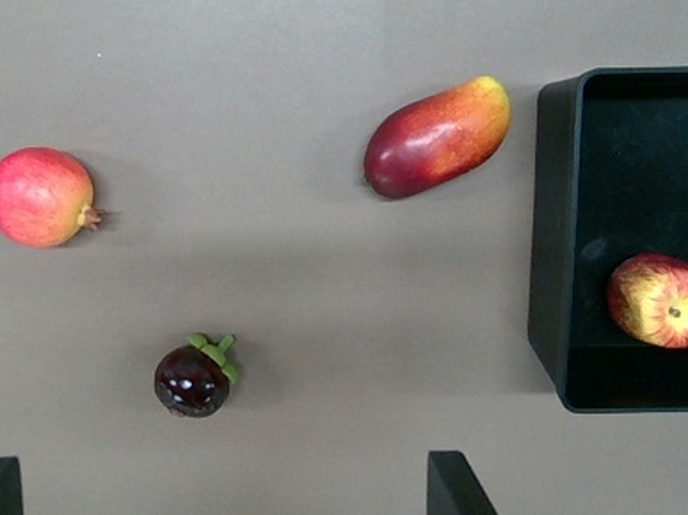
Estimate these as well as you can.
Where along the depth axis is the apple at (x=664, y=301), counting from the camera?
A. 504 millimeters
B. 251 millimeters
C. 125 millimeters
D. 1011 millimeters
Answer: A
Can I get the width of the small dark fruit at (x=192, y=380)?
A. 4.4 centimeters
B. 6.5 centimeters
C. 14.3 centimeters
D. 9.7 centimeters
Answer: B
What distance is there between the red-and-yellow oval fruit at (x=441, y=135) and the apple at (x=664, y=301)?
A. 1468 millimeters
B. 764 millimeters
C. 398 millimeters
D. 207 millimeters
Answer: D
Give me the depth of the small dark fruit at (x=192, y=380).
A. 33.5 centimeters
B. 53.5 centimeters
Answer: B
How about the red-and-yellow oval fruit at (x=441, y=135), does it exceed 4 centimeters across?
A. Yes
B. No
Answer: A
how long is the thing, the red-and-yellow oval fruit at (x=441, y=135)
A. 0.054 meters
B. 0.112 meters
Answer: B
